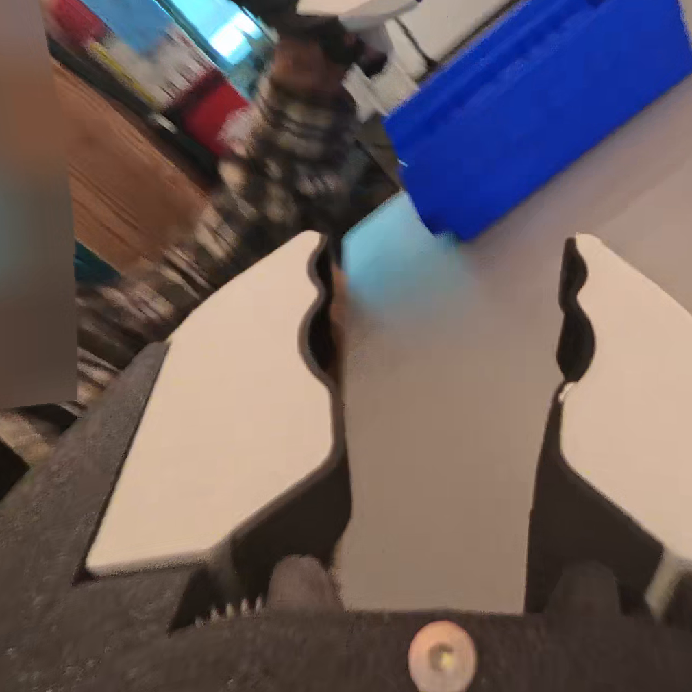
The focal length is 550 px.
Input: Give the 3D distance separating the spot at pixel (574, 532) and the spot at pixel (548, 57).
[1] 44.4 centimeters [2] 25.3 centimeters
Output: 1
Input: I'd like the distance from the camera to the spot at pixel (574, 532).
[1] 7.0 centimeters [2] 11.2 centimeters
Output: 1
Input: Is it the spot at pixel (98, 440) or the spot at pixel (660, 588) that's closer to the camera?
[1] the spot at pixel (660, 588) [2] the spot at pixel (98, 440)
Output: 1
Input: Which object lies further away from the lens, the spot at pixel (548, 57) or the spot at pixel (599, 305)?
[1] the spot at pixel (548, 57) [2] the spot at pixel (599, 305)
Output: 1
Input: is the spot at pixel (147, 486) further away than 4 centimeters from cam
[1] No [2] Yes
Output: 2
